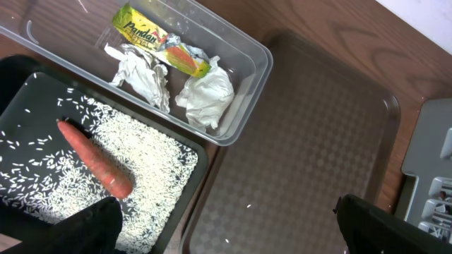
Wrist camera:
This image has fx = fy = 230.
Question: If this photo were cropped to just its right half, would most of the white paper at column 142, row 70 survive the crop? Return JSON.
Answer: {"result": "no"}

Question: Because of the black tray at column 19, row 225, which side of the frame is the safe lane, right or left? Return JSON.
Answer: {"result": "right"}

